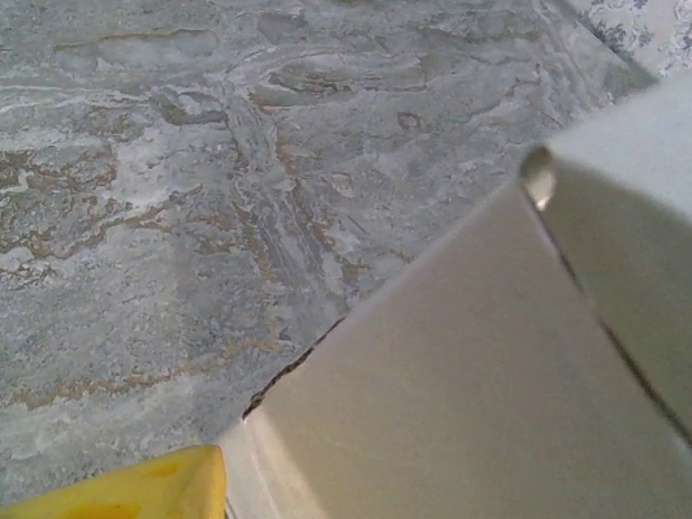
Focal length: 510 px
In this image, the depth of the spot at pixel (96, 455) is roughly 5in.
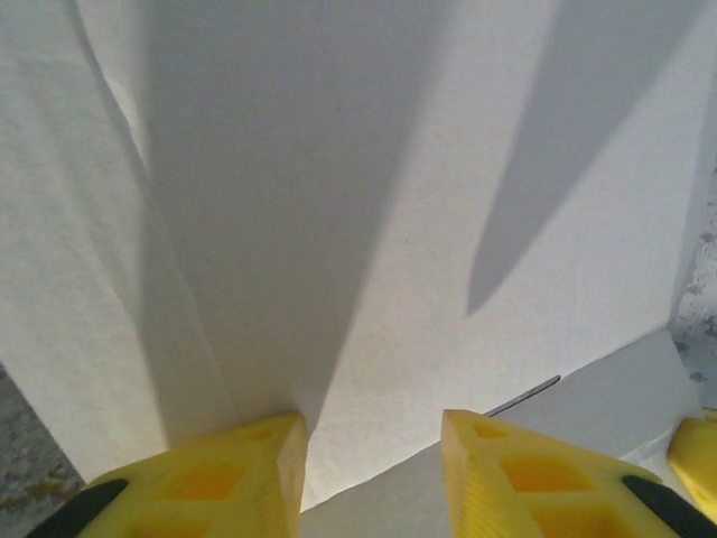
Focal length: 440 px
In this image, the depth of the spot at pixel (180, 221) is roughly 3in.
